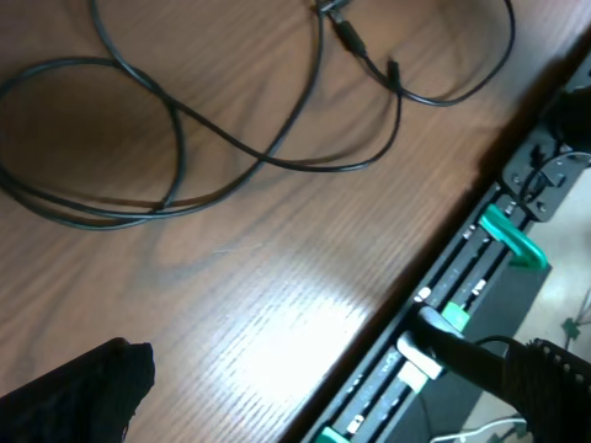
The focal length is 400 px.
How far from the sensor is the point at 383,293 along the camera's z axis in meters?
0.342

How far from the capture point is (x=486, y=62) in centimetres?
37.1

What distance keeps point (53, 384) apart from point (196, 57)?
0.936 ft

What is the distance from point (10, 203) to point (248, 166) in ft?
0.526

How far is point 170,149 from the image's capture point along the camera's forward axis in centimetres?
30.7

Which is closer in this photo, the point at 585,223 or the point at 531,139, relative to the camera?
the point at 531,139

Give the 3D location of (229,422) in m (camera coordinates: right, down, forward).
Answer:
(-0.050, 0.154, 0.311)

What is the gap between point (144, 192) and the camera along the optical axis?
0.991 feet

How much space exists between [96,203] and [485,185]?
33.0cm

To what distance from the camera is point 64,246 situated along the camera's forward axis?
29.0cm

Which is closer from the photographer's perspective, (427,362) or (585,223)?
(427,362)

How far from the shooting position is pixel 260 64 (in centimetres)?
32.3

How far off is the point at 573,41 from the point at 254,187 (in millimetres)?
373

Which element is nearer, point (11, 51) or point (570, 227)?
point (11, 51)

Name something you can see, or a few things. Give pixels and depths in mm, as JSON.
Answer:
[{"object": "black rail", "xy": [475, 283], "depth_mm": 340}]

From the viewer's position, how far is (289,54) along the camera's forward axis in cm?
32.9

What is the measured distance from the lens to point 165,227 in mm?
305

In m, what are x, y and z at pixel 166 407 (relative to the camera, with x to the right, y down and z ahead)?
(-0.094, 0.137, 0.301)
